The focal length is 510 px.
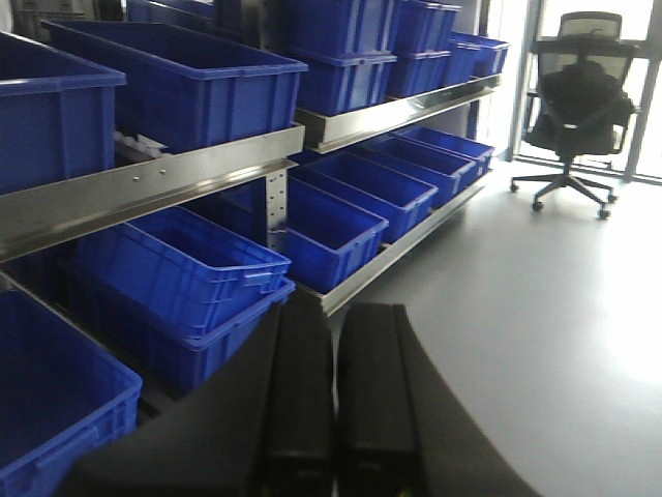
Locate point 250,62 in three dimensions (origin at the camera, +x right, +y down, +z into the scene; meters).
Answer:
(-0.167, -0.389, 1.232)

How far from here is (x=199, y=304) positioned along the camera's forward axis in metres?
1.067

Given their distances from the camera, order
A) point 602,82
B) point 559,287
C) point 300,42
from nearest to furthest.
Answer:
point 300,42 < point 559,287 < point 602,82

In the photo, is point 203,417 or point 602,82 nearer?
point 203,417

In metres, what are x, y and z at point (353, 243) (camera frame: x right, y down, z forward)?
(0.103, 0.062, 1.574)

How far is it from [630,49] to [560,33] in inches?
15.06

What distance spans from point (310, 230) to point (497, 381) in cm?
81.5

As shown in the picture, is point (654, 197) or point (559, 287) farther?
point (654, 197)

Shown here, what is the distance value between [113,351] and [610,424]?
1.314 m

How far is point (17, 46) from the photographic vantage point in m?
0.946

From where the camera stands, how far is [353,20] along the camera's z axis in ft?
4.292

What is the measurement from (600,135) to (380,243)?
1753 mm

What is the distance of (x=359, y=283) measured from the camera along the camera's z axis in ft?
5.728

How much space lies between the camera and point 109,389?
995 mm

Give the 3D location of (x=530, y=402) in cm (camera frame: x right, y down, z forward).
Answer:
(60.2, 51.1, 147.0)

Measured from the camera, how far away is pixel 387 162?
95.37 inches

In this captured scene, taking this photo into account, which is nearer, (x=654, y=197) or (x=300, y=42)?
(x=300, y=42)

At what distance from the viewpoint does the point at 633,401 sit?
1485 millimetres

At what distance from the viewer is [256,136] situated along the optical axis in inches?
44.06

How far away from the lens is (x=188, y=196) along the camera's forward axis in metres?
0.997

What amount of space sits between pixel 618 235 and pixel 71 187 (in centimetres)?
271.2

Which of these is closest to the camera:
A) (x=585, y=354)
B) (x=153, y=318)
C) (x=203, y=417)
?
(x=203, y=417)

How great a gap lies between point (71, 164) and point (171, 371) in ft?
1.784
